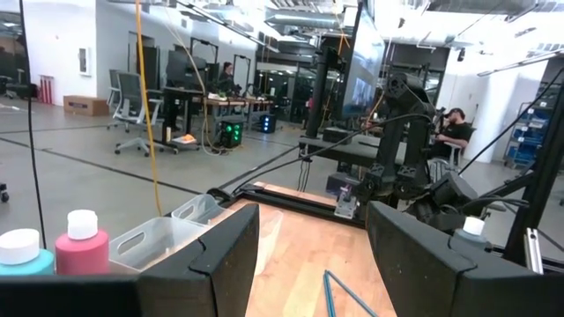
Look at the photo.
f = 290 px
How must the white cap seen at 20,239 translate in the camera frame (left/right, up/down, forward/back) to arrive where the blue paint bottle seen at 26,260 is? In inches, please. 0.3 to the right / 0.8 down / 0.0 back
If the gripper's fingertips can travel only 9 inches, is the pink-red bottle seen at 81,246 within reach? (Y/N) N.
